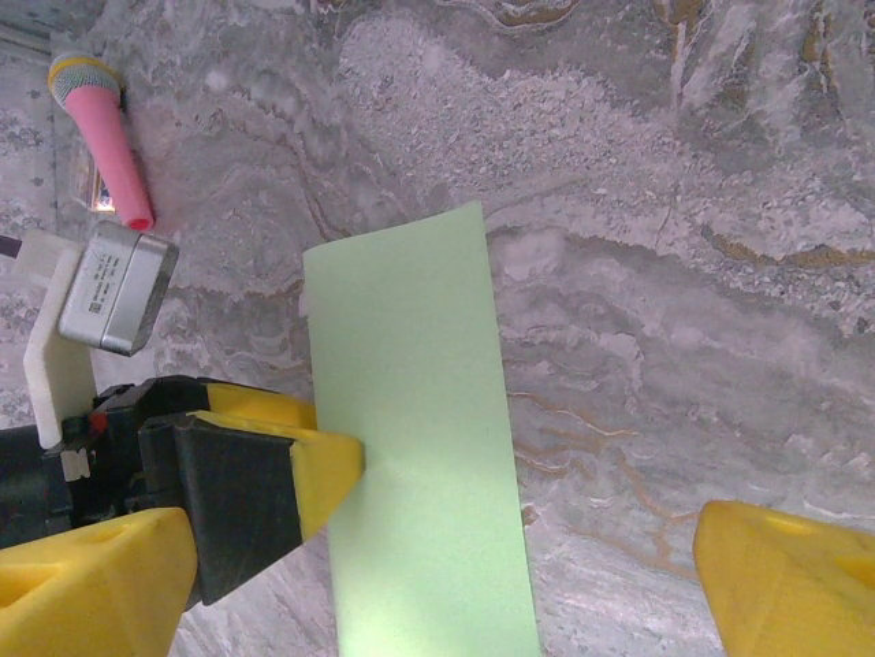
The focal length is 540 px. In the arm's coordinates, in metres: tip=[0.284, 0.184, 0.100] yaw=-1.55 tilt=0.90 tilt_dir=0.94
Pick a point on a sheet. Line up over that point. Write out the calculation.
Sheet: pixel (412, 451)
Going straight down, the gripper lands at: (651, 459)
Error right in the image ≈ -0.099 m
Error up in the image ≈ -0.008 m
Image right, in the arm's axes = (cos(yaw), sin(yaw)) = (cos(-1.55), sin(-1.55)) = (0.021, -1.000)
Image up, in the arm's axes = (-sin(yaw), cos(yaw)) = (1.000, 0.021)
Move = error right · image right + error up · image up = -0.099 · (0.021, -1.000) + (-0.008) · (1.000, 0.021) = (-0.010, 0.099) m
New position = tip + move = (0.284, 0.184) + (-0.010, 0.099) = (0.274, 0.283) m
Length of the move = √((-0.010)² + 0.099²) = 0.100 m
Lined up to begin with (within 0.02 m)? 0.100 ≥ 0.02, so no
